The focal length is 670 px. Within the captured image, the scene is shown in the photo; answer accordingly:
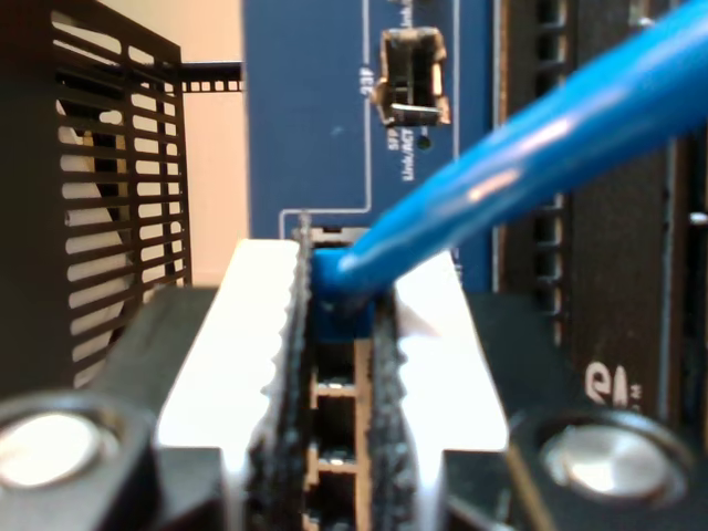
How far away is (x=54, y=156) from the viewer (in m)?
0.34

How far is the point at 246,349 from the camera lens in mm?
79

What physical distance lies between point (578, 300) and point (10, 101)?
0.944 ft

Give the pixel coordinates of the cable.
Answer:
[531,145]

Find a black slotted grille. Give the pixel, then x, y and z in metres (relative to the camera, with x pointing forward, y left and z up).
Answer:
(112,166), at (0.406, 0.150, 0.058)

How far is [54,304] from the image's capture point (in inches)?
13.29

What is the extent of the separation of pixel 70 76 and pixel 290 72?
0.29 metres

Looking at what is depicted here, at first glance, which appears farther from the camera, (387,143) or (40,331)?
(40,331)

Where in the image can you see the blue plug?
(337,295)

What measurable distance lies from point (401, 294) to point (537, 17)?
48mm

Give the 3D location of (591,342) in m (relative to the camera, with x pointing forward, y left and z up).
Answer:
(0.108, -0.037, -0.013)

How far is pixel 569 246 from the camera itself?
10.6 cm

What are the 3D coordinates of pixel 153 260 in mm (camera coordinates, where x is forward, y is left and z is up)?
(461, 142, 2)

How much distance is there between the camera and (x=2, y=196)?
11.80 inches

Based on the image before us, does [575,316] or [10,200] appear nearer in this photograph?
[575,316]

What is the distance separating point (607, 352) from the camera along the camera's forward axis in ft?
0.35

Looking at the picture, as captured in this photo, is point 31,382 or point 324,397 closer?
point 324,397

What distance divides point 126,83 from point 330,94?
34.8 cm

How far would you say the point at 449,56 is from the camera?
11.1 centimetres

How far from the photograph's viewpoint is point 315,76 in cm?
11.5
